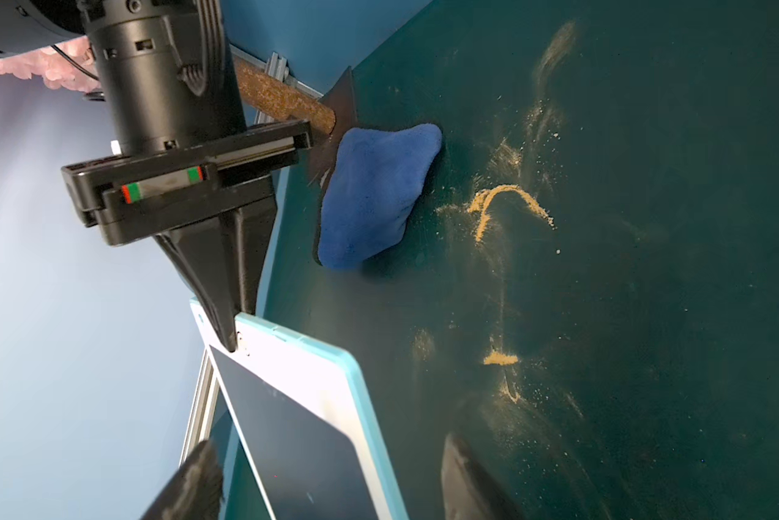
the blue cloth at 375,194 lateral side relative to the gripper: right
end effector approach distance the blue cloth at 375,194: 30.3 cm
